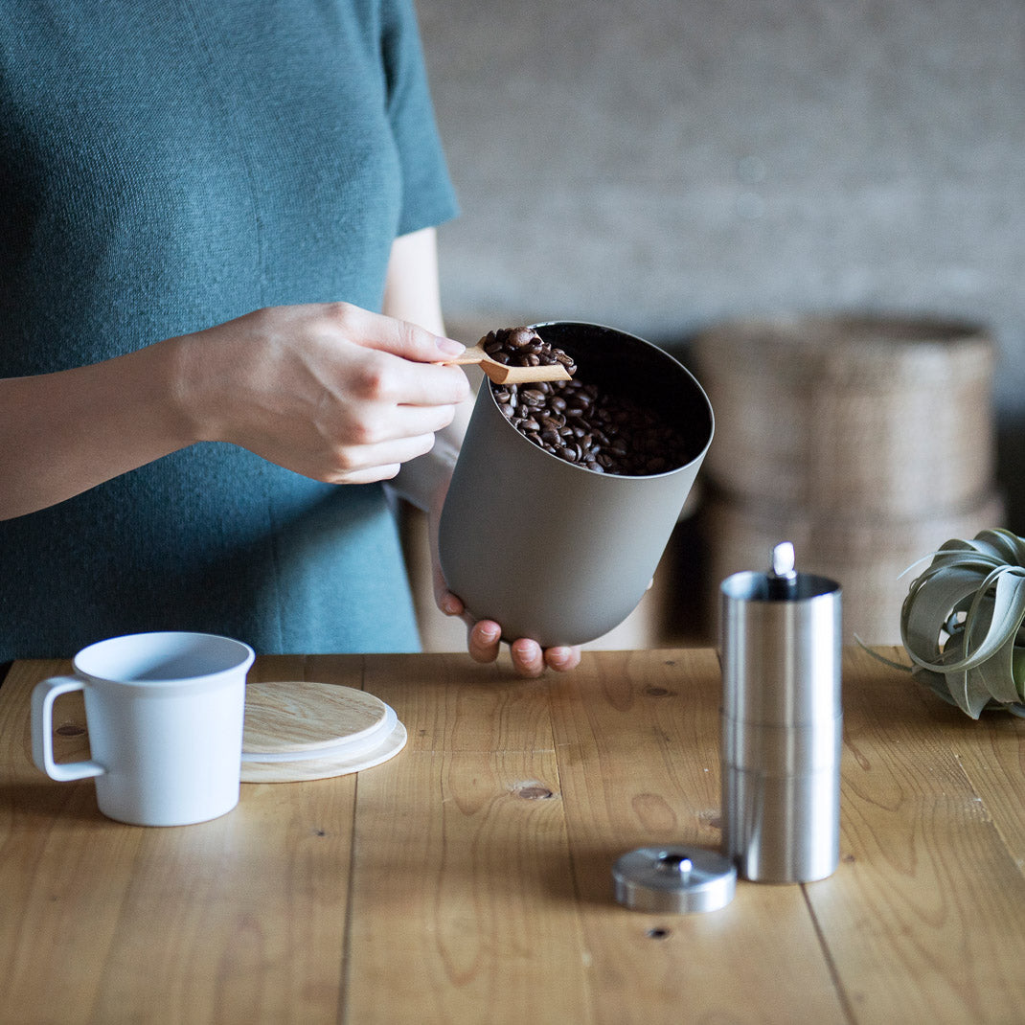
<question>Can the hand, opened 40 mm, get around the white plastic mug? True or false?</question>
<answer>False</answer>
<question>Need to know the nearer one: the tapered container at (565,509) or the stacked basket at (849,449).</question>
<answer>The tapered container</answer>
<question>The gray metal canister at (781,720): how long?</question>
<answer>About 142 mm</answer>
